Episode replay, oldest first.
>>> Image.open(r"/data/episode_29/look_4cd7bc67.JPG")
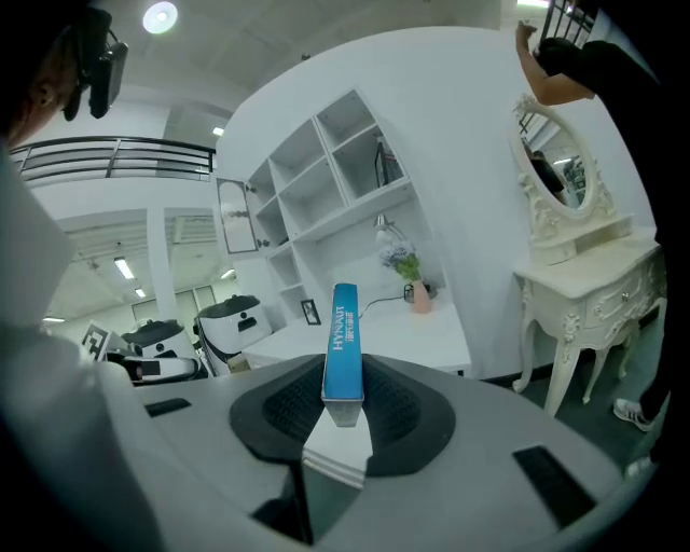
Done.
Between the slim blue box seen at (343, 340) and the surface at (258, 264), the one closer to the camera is the slim blue box seen at (343, 340).
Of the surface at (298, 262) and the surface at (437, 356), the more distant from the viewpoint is the surface at (298, 262).
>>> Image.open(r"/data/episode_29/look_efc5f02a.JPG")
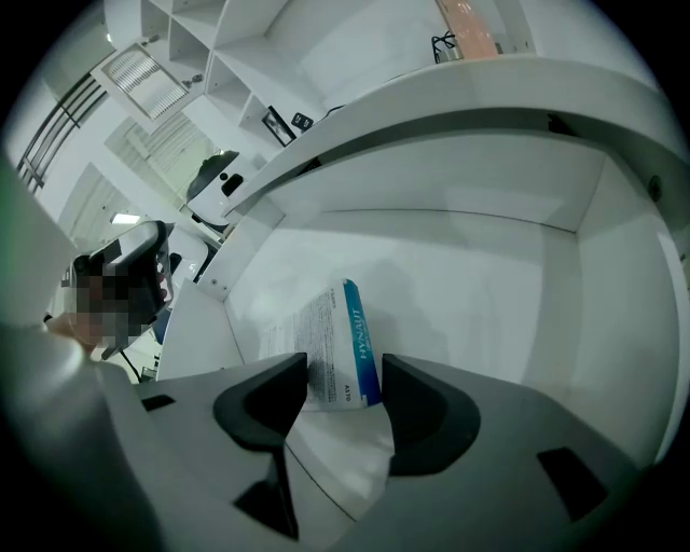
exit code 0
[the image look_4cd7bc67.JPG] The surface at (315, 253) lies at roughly 107.8 centimeters from the camera.
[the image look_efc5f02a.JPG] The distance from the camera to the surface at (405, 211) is 18.5 centimeters.
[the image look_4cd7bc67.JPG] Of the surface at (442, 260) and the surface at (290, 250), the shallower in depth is the surface at (442, 260).
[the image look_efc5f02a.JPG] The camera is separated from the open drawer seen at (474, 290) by 10.4 centimeters.
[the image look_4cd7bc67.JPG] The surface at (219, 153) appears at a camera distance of 180.2 centimeters.
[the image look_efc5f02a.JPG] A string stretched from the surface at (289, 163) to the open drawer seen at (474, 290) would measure 16.8 centimeters.
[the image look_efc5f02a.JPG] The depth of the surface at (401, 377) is 7.7 centimeters.
